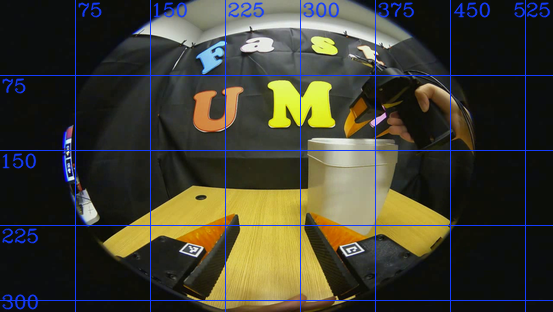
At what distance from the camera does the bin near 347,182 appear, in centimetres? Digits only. 22.4
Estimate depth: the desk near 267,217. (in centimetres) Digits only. 41.3
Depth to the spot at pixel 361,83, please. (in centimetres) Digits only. 62.3
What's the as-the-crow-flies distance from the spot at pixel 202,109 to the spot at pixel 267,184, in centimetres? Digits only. 57.0
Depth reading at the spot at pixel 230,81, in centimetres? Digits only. 61.8
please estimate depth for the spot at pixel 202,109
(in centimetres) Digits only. 62.3
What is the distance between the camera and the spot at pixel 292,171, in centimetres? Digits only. 66.4
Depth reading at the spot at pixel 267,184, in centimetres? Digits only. 67.8
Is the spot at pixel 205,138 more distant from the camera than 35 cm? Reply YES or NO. YES.
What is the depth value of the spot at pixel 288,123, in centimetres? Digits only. 65.8
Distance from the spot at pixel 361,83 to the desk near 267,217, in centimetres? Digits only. 97.5
